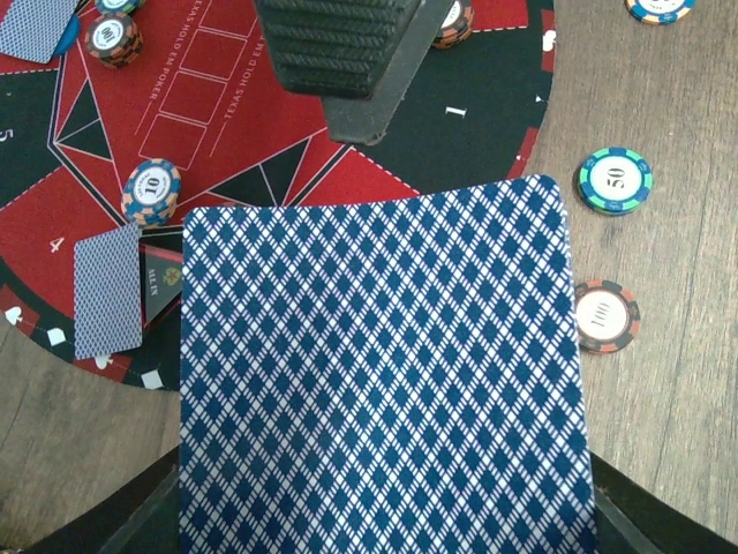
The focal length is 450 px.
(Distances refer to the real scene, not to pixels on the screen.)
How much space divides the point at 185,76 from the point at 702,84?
35.2cm

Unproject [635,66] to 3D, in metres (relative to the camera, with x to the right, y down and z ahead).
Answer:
(0.166, -0.136, 0.282)

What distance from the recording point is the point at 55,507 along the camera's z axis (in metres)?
0.291

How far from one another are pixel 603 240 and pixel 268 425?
0.826ft

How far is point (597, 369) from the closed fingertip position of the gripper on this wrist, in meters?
0.201

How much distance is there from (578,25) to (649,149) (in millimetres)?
97

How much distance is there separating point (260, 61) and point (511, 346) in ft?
1.086

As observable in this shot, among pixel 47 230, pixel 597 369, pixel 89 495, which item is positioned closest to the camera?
pixel 597 369

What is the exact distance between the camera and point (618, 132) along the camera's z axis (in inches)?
10.86

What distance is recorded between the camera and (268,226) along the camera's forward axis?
0.246ft

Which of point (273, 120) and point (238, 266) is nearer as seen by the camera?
point (238, 266)

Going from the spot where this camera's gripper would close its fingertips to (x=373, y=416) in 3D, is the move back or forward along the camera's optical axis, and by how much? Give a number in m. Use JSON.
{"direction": "back", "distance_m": 0.026}

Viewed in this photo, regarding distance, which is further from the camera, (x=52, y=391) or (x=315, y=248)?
(x=52, y=391)

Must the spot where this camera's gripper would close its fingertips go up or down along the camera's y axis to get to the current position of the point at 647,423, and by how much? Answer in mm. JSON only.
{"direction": "down", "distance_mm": 42}

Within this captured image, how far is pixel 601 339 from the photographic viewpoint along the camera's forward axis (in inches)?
9.65

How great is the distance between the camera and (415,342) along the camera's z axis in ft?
0.227

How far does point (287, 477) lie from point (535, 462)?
36mm

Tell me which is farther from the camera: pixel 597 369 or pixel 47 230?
pixel 47 230

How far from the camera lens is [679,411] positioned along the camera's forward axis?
24.0cm

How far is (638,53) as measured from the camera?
0.284m

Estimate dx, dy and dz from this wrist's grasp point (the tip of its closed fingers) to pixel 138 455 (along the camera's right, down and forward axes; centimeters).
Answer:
(-15.2, 7.7, 19.3)

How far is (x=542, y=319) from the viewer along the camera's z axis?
66 mm

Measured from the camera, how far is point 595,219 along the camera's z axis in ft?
0.879

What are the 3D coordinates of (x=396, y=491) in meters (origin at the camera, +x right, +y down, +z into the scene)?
(0.003, 0.031, 0.067)

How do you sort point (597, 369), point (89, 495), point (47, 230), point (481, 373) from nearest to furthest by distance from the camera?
point (481, 373), point (597, 369), point (89, 495), point (47, 230)

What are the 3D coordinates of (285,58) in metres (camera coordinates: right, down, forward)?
(-0.013, -0.033, 0.067)

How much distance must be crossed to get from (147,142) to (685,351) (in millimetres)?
379
